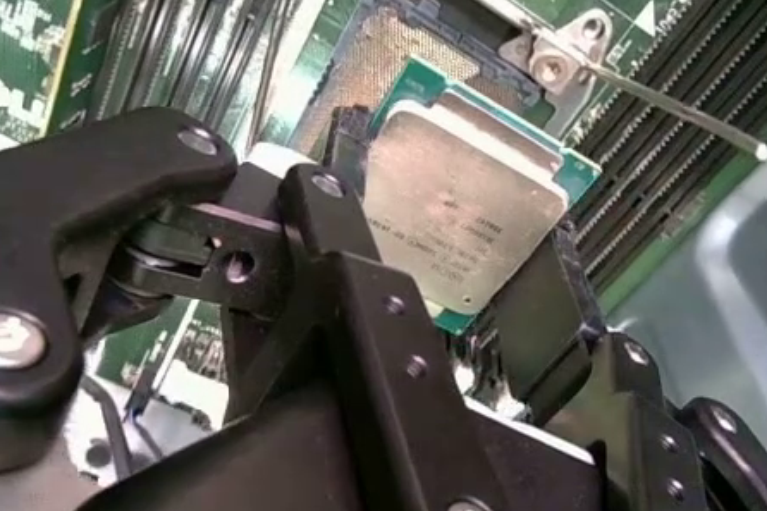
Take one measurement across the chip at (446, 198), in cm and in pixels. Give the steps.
True size ≈ 4.3 cm
Opposite edges: (367, 147), (530, 252)
Size in the image = √((530 − 367)² + (252 − 147)²) = 194 px
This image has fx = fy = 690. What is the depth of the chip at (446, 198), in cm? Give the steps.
Depth = focal length × true size / size in the image = 690 × 4.3 / 194 = 15.3 cm
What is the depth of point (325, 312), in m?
0.091
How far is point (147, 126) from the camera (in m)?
0.102
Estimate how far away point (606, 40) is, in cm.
17.0
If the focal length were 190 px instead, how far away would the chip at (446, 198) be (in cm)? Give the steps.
Depth = focal length × true size / size in the image = 190 × 4.3 / 194 = 4.2 cm
